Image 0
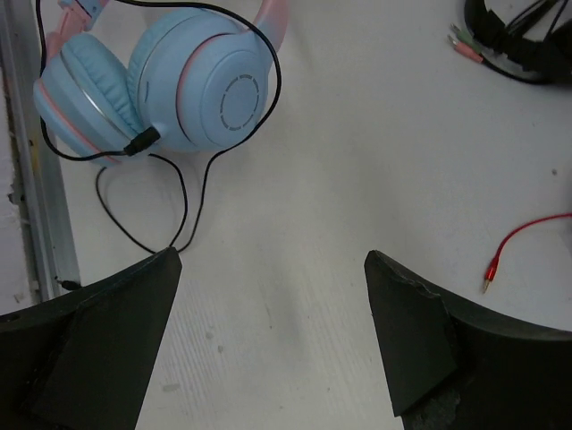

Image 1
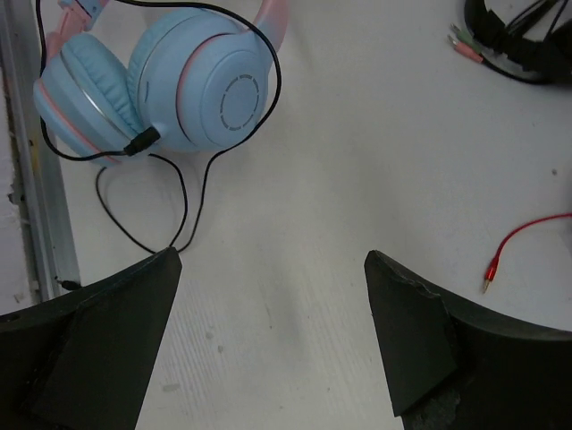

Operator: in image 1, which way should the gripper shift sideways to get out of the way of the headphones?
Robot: right
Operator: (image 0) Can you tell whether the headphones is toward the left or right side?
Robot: left
